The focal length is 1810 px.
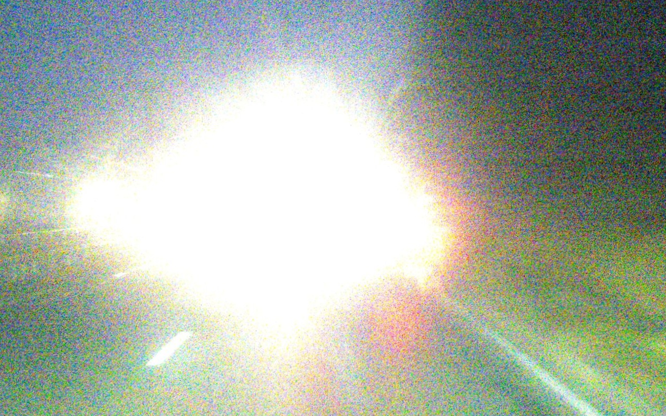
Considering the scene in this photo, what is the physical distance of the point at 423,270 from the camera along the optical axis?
97.7ft

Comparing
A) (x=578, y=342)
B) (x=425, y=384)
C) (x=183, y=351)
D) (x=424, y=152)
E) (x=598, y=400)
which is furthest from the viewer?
(x=424, y=152)

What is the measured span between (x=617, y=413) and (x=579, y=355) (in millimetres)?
3492

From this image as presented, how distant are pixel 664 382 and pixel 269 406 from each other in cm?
291

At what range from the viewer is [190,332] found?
758 inches

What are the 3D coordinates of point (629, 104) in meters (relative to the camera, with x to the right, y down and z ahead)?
(7.16, -2.49, 43.69)

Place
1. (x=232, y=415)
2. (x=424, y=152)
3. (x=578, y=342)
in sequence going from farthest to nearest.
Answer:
1. (x=424, y=152)
2. (x=578, y=342)
3. (x=232, y=415)

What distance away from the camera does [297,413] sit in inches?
498

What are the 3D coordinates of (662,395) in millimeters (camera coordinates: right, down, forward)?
(2384, 1352, 13072)

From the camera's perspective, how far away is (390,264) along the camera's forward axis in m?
29.7

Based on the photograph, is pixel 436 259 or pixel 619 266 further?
pixel 436 259

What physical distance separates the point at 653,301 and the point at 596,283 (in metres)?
4.52

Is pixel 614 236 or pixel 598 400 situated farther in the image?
pixel 614 236

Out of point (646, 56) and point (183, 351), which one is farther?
point (646, 56)

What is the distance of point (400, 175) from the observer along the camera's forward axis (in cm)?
2966

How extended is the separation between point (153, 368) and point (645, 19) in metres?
25.6

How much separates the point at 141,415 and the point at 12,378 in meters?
3.28

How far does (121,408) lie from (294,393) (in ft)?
5.35

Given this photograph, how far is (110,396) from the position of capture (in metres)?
13.5

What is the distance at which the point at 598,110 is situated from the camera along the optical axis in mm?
49110

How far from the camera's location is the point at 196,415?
12.9 m

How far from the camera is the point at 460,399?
13864 millimetres

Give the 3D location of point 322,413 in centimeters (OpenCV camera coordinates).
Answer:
(-7, 143, 1271)
